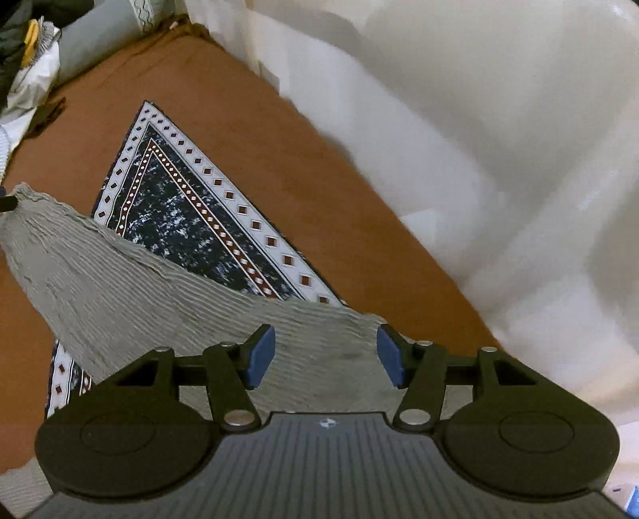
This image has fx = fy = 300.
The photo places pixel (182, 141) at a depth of 27.3 cm.
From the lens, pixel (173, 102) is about 30.5 cm away.
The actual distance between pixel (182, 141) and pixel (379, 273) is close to 24.3 cm.
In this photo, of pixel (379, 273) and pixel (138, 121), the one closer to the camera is pixel (379, 273).
